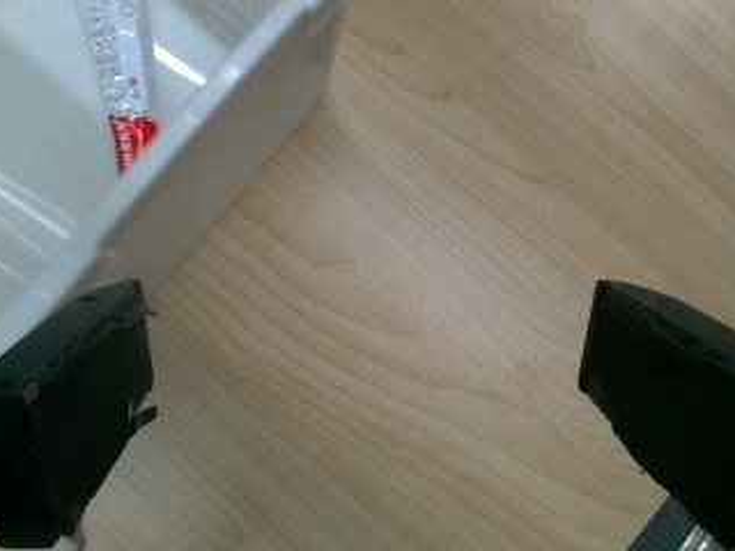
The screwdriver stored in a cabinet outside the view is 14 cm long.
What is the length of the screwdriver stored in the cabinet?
The screwdriver is 14 cm long.
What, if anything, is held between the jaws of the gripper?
Nothing is held between the jaws of the gripper.
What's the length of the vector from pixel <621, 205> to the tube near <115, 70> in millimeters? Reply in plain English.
In the real scene, pixel <621, 205> and the tube near <115, 70> are separated by 255 mm, point to point.
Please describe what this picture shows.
The picture shows two dark gripper jaws above a light wood-grain surface, with a white container at the upper left holding a slender silver-and-white item with a red end.
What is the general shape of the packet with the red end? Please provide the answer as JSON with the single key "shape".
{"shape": "long and narrow"}
